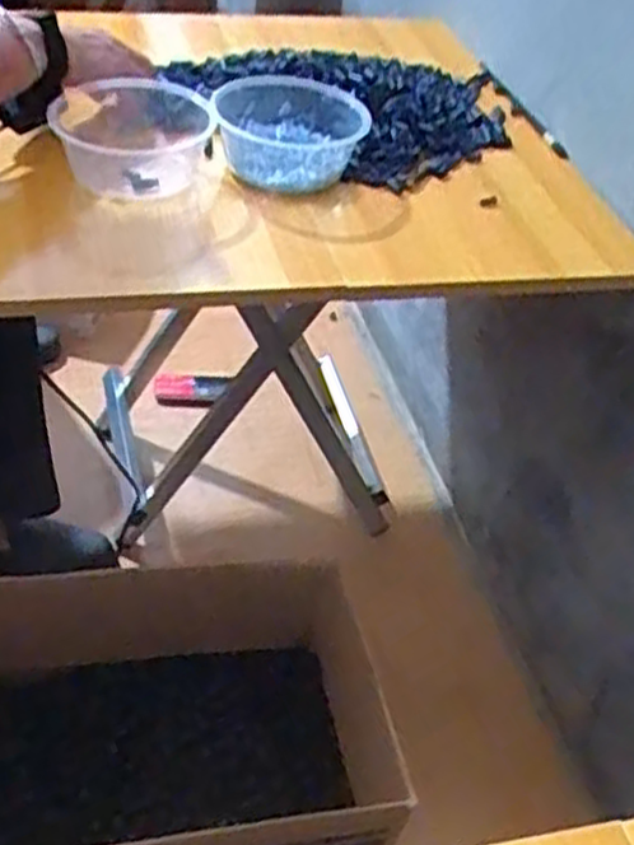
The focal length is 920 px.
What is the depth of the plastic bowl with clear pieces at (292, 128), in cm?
88.4
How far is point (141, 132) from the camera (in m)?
0.83
